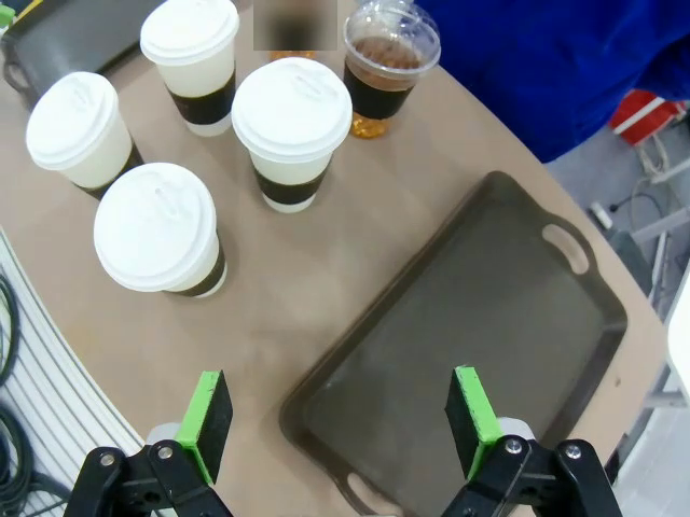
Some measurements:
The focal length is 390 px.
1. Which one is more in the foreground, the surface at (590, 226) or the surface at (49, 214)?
the surface at (49, 214)
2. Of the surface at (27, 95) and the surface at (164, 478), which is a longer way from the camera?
the surface at (27, 95)
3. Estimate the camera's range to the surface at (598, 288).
44.4 cm
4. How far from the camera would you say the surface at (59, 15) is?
42.3 cm
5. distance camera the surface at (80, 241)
37.7 cm
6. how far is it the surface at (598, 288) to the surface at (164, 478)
52.8 cm
